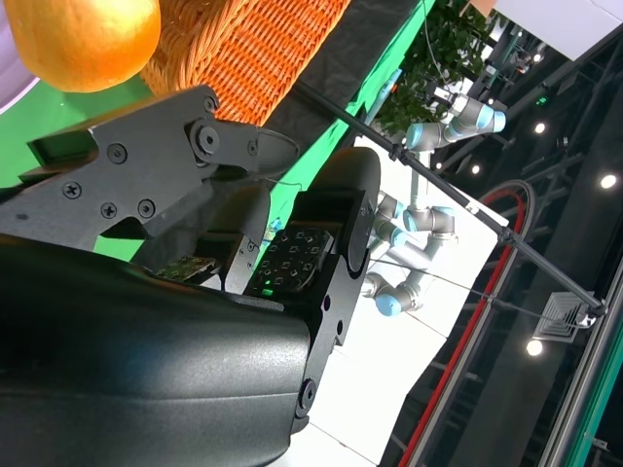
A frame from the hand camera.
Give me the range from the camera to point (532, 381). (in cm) 298.2 centimetres
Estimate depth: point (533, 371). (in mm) 3034 millimetres
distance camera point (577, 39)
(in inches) 91.5 inches
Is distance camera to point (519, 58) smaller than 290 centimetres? no
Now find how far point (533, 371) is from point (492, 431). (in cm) 62.1 centimetres
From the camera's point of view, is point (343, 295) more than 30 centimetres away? no
